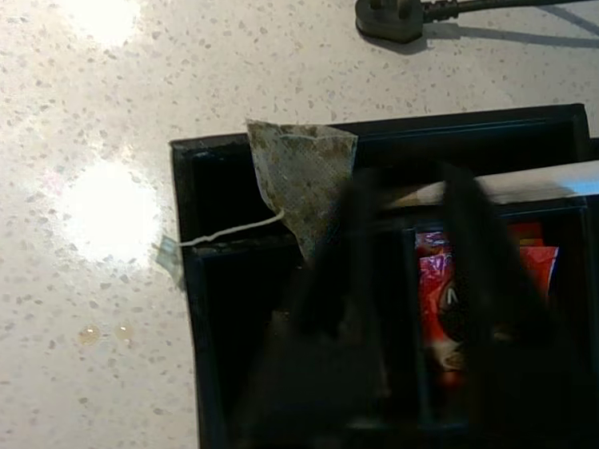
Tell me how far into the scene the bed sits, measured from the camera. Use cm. no bed visible
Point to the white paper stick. (574,176)
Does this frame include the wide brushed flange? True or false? false
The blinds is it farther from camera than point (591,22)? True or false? not visible
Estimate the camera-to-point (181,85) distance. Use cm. 27.9 centimeters
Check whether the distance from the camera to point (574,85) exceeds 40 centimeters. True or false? false
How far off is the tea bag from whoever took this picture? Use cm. 16.2 centimeters
